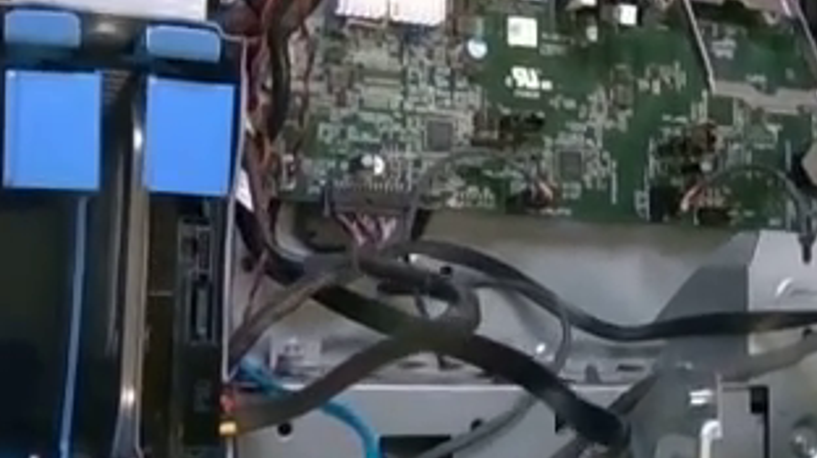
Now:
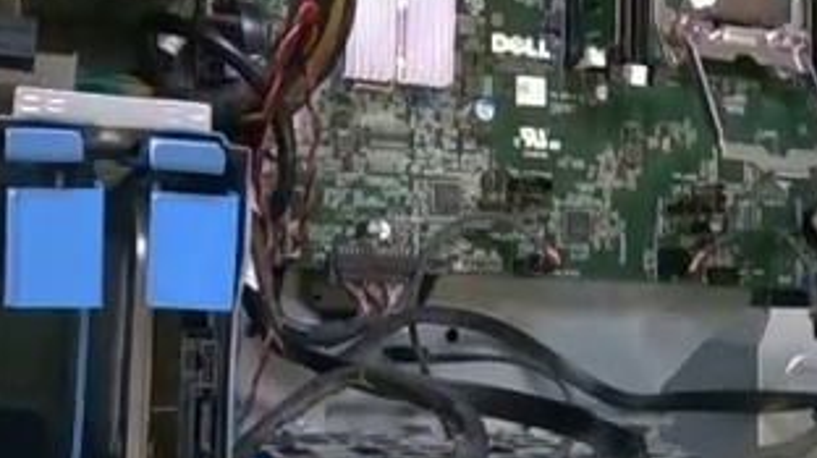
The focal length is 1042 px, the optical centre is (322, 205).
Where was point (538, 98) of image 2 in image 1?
[529, 38]
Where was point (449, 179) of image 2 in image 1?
[441, 116]
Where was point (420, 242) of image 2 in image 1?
[413, 177]
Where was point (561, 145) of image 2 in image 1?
[553, 85]
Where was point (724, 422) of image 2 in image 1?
[715, 343]
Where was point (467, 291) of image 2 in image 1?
[461, 230]
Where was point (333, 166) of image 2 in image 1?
[327, 101]
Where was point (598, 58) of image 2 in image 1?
out of view
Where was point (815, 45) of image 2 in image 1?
out of view
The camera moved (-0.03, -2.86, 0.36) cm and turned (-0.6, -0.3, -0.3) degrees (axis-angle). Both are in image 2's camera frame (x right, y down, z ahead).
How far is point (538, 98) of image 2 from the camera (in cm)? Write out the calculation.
Match in image 1: (529, 38)
Lens distortion: small
Corrected for the turn = (529, 38) rotated by (0.6, 0.3, 0.3) degrees = (536, 28)
Disparity in y = 28 - 98 = -70 px
Pixels from centre = 28 - 205 = -177 px
Depth = (focal length * move down - pixels from centre * move ahead) / disparity = (1042 * (-2.86) - (-177) * 0.36) / (-70) = (-2980.12 - (-63.72)) / (-70) = -2916.4 / (-70) = 41.7 cm
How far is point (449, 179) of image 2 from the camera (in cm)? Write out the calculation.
Match in image 1: (441, 116)
Lens distortion: small
Corrected for the turn = (441, 116) rotated by (0.6, 0.3, 0.3) degrees = (447, 106)
Disparity in y = 106 - 179 = -73 px
Pixels from centre = 106 - 205 = -99 px
Depth = (focal length * move down - pixels from centre * move ahead) / disparity = (1042 * (-2.86) - (-99) * 0.36) / (-73) = (-2980.12 - (-35.64)) / (-73) = -2944.48 / (-73) = 40.3 cm
